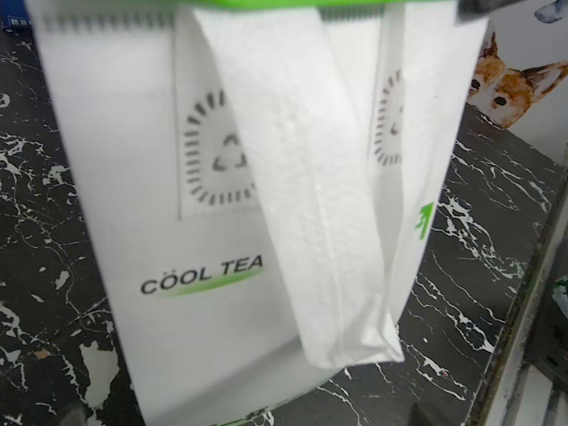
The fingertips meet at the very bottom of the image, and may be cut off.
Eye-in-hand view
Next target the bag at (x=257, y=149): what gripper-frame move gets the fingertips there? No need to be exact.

Right 1 mm / up 66 mm / forward 12 mm.

